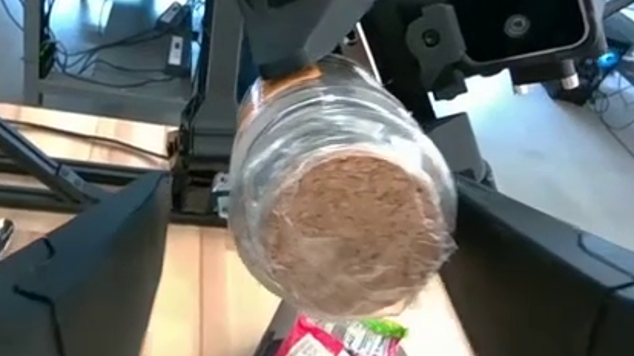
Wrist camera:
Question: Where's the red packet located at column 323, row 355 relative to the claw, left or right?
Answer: right

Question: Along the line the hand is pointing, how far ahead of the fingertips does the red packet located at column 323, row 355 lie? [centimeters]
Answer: 22.7

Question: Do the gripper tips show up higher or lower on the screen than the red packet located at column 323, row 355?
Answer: higher

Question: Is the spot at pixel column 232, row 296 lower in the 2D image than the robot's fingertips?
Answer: yes

